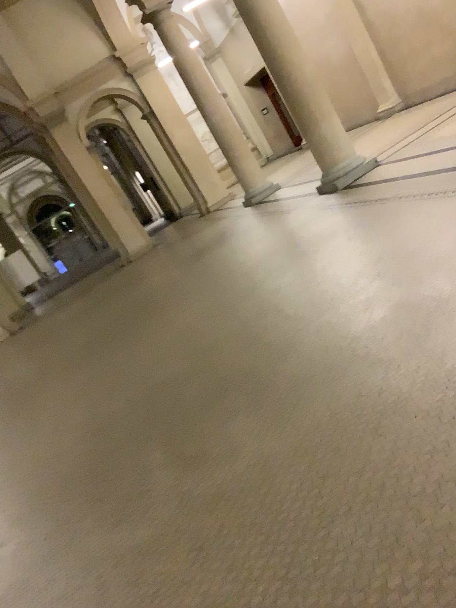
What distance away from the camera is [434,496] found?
6.36ft

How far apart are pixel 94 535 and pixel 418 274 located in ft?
8.23

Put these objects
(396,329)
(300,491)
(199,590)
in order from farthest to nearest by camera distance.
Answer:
(396,329), (300,491), (199,590)

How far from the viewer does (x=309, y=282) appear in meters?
4.89

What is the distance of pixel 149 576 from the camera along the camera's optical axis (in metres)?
2.40

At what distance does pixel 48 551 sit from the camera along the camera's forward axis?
3.09 meters

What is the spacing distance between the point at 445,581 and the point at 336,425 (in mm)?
1092

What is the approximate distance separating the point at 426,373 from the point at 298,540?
39.8 inches

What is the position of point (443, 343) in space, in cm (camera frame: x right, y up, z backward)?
(104, -19, -281)

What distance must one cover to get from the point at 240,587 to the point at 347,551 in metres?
0.41

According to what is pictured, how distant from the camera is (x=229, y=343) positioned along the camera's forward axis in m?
4.69

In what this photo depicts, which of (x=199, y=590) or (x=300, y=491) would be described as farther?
(x=300, y=491)

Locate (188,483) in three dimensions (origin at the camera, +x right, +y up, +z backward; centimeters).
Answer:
(-20, -91, -296)

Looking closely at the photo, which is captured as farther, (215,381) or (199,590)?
(215,381)

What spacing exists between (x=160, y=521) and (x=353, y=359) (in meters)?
1.32

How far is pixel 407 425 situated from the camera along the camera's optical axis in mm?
2385

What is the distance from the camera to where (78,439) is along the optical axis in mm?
4653

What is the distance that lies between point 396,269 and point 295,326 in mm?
827

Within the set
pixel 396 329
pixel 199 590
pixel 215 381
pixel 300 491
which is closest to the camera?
pixel 199 590

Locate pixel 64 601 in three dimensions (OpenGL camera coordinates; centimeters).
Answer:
(-72, -131, -258)

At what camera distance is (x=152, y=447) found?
12.0ft

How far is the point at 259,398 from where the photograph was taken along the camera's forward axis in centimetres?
343
